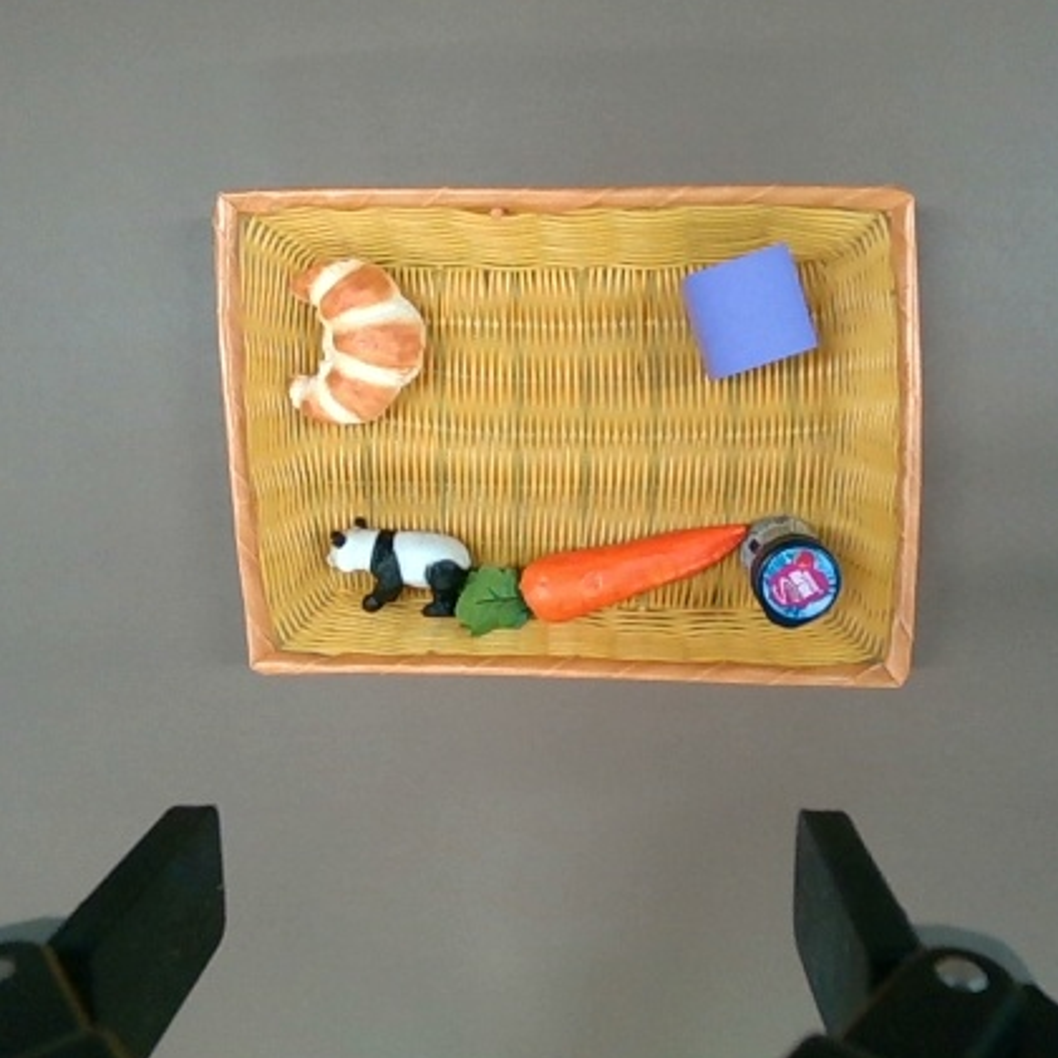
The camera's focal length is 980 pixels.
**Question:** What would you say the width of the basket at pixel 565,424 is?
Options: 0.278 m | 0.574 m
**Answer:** 0.278 m

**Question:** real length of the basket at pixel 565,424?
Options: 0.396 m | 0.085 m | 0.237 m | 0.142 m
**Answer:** 0.396 m

